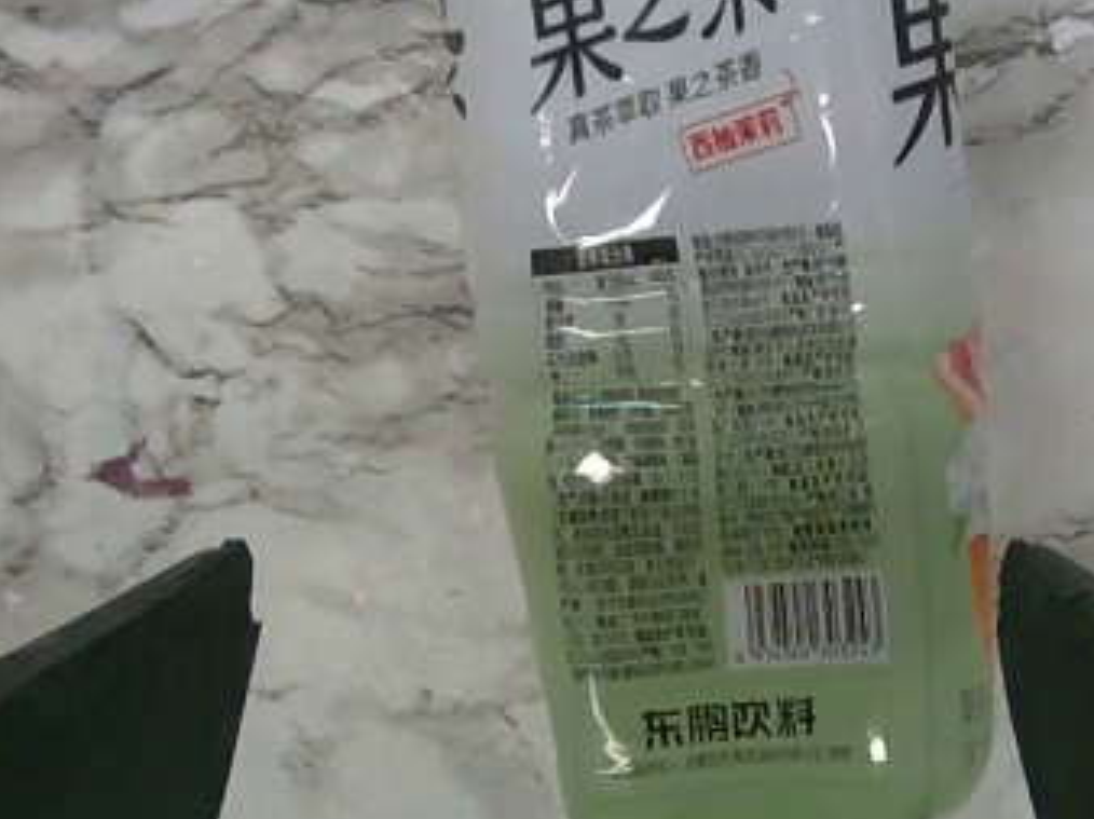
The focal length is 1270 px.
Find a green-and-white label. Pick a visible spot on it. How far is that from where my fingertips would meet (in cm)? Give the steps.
Where the fingertips would meet: pixel (620, 580), depth ≈ 14.9 cm
Green-and-white label: pixel (723, 276), depth ≈ 19.0 cm
Ahead = object depth − fingertip depth = 19.0 − 14.9 = 4.1 cm
Right of the fingertips ≈ 1.4 cm
Down from the fingertips ≈ -4.0 cm
Distance = √(ahead² + right² + down²) = √(4.1² + 1.4² + (-4.0)²) = 5.9 cm
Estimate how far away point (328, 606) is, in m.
0.30
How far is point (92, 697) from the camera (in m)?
0.11
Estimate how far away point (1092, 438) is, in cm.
25.6
